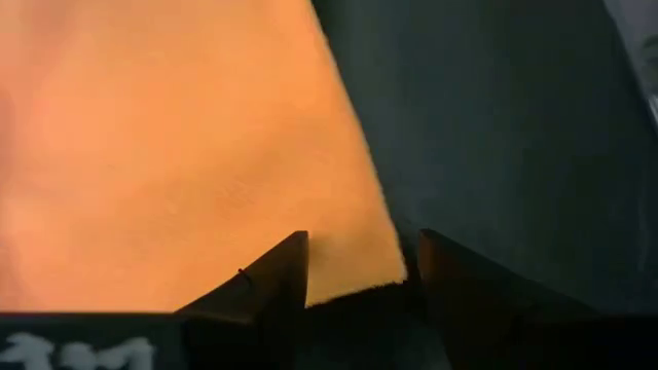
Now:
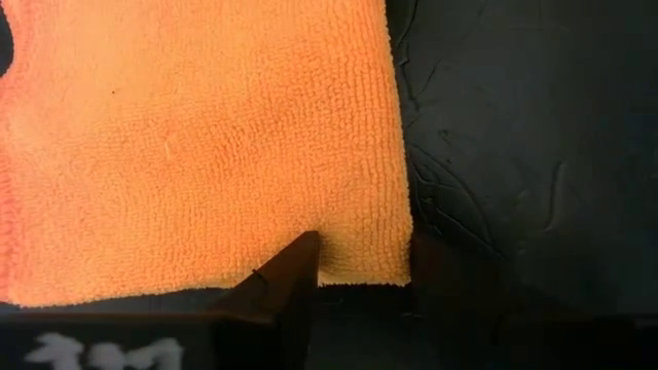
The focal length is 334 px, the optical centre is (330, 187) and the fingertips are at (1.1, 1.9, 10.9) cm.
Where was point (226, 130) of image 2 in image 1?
[230, 182]
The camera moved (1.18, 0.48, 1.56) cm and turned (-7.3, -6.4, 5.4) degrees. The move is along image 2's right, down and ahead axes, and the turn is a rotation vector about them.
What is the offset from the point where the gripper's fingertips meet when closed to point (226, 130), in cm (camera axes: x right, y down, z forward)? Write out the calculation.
Same point in image 1: (230, 182)
Lens distortion: small
With the camera's turn undone = (230, 182) rotated by (7.3, 6.4, -5.4) degrees = (267, 147)
Parallax in x = 267 - 226 = 41 px
Pixels from centre = 267 - 330 = -63 px
Depth = (focal length * move right - pixels from centre * move ahead) / parallax = (334 * 1.18 - (-63) * 1.56) / 41 = (394.12 - (-98.28)) / 41 = 492.4 / 41 = 12.0 cm
Right of the camera = (x - centre x) * depth / focal length = (226 - 330) * 12.0 / 334 = -3.7 cm
Down from the camera = (y - centre y) * depth / focal length = (130 - 187) * 12.0 / 334 = -2.0 cm
From the fingertips = (right, down, depth) - fingertips = (-3.7, -2.0, 12.0) - (1.1, 1.9, 10.9) = (-4.8, -3.9, 1.1) cm
Between the fingers? no
